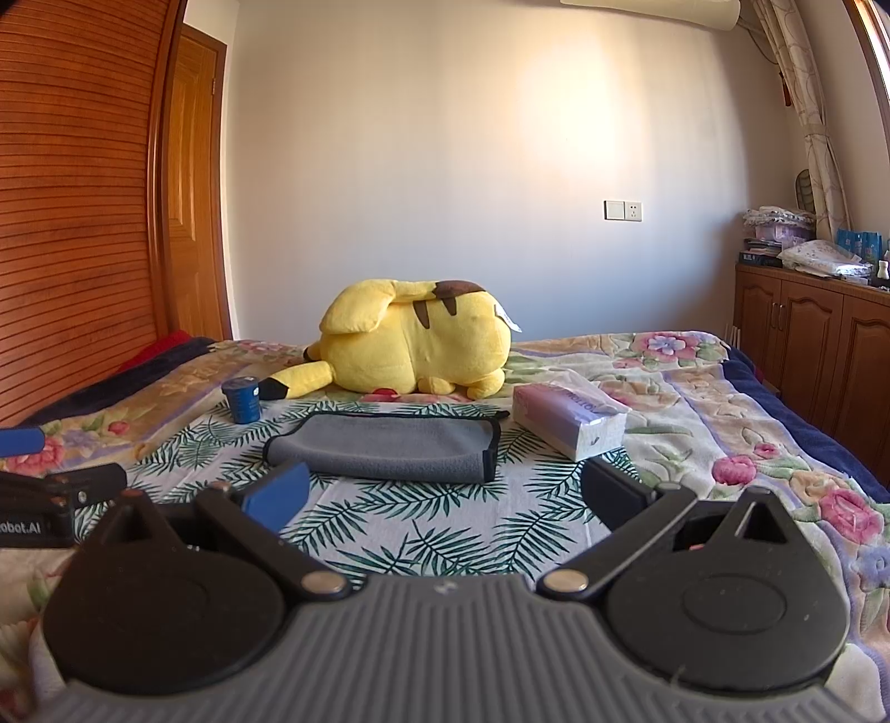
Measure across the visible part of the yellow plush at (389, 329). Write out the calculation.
Physical size ≈ 21.3 cm
Edge pixels: (389, 280), (389, 388)
Size in the image = 388 - 280 = 108 px
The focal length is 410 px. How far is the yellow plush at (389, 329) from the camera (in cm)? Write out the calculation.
Distance = focal length * physical size / size in the image = 410 * 21.3 / 108 = 80.9 cm
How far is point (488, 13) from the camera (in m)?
1.38
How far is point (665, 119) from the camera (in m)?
1.41
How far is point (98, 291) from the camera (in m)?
0.69
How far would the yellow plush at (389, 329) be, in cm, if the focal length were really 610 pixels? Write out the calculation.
Distance = focal length * physical size / size in the image = 610 * 21.3 / 108 = 120.3 cm
